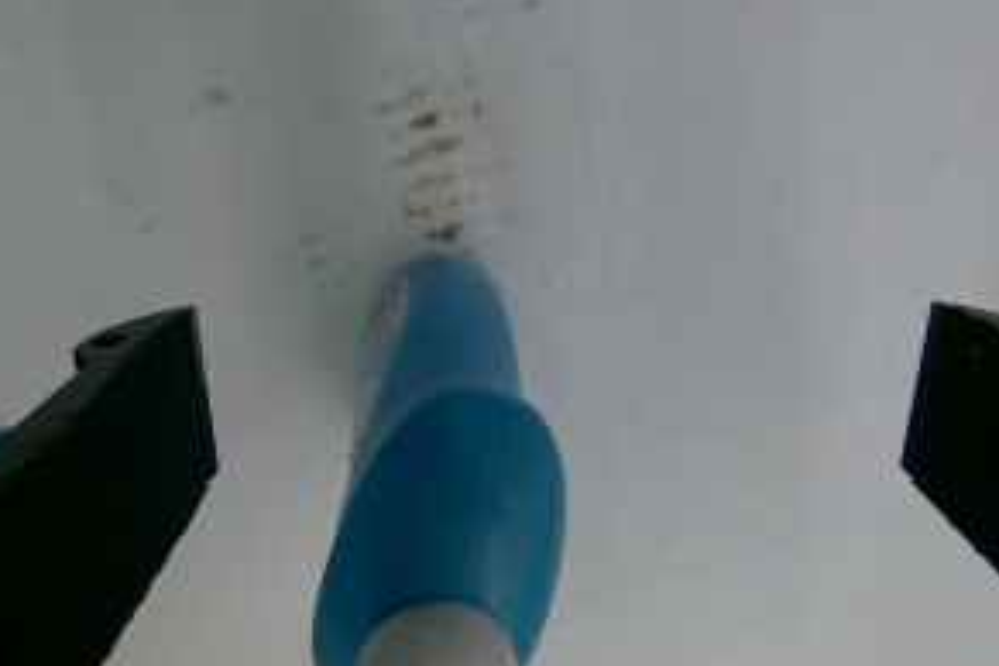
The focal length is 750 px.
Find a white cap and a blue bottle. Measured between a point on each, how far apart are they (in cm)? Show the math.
White cap: pixel (437, 650), depth ≈ 13.3 cm
Blue bottle: pixel (437, 585), depth ≈ 14.6 cm
Difference in the image plane ≈ 0.7 cm
Depth difference = 14.6 - 13.3 = 1.3 cm
Distance = sqrt(difference in the image plane^2 + depth difference^2) = sqrt(0.7^2 + 1.3^2) = 1.5 cm
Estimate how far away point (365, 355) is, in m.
0.304
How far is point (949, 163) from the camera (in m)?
0.322
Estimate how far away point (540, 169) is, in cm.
30.5
